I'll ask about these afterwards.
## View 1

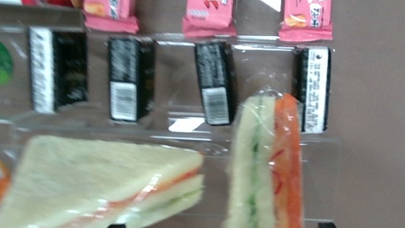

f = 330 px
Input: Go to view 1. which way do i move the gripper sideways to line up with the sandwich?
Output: left
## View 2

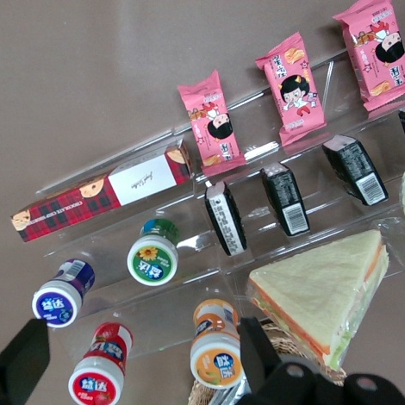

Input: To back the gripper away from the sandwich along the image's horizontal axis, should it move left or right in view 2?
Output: left
